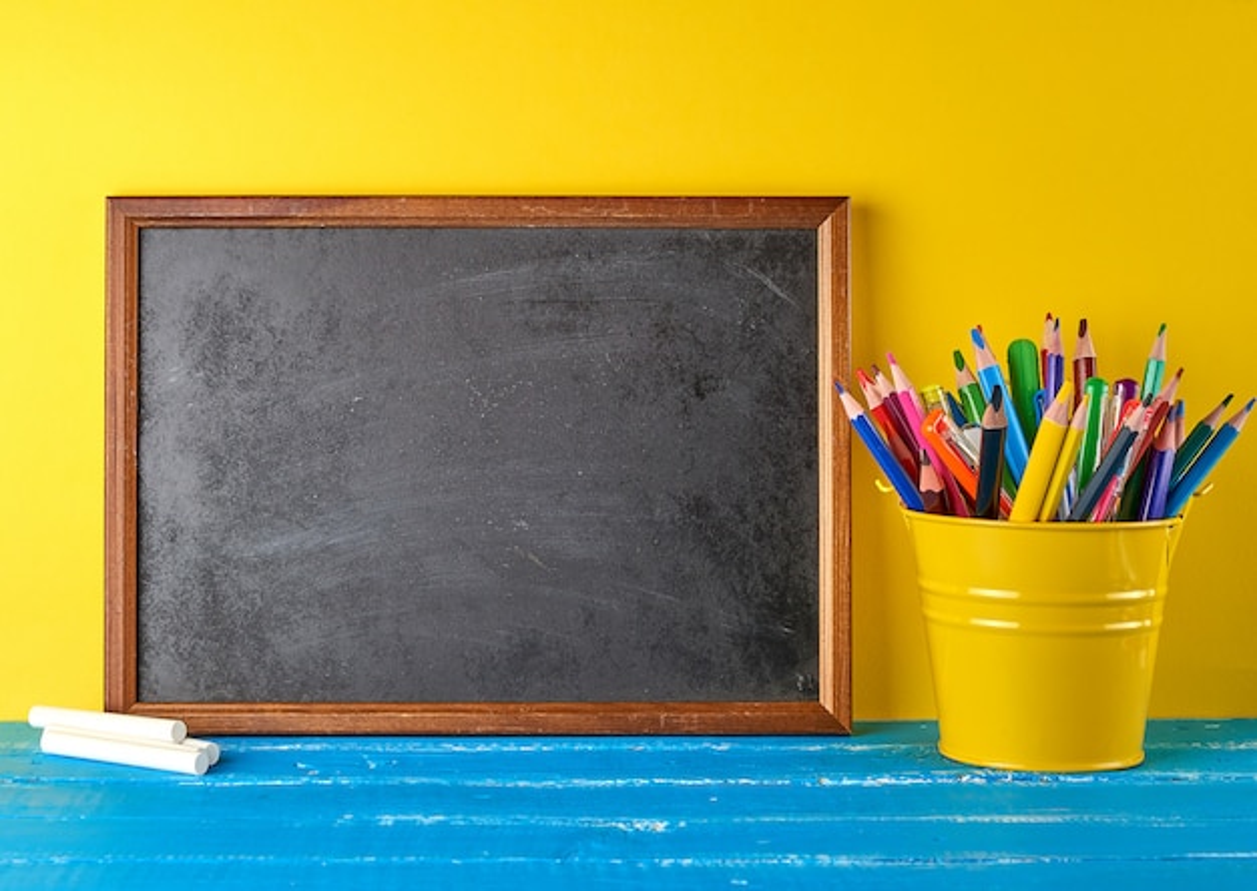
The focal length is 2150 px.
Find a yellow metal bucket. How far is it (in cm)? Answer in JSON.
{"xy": [1043, 637], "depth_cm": 87.6}
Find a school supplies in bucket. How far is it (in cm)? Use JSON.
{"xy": [1041, 540], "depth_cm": 87.3}
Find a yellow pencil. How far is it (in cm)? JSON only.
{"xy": [1043, 458], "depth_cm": 86.2}
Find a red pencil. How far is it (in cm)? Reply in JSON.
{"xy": [1083, 362], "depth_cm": 93.0}
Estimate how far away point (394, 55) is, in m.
0.975
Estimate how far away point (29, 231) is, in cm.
97.1
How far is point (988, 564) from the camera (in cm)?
88.1
